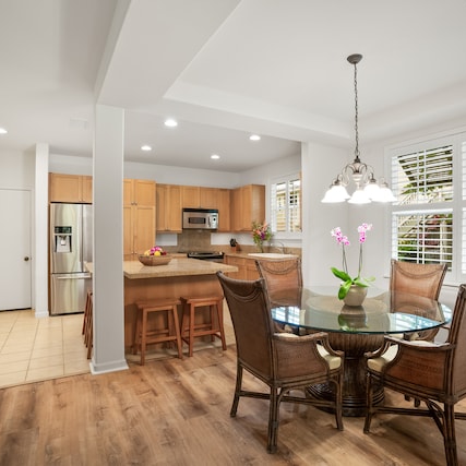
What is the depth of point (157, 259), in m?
3.871
